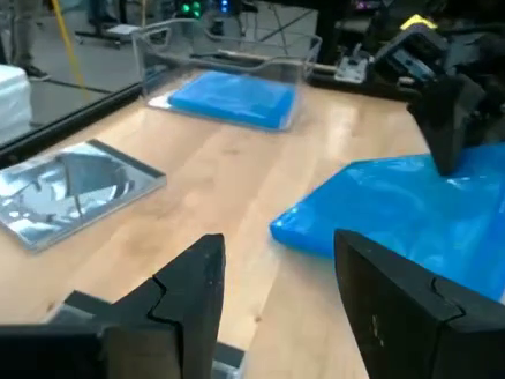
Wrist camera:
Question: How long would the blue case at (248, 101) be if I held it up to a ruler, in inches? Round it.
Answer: About 7 inches

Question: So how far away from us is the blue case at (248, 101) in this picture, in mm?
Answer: About 555 millimetres

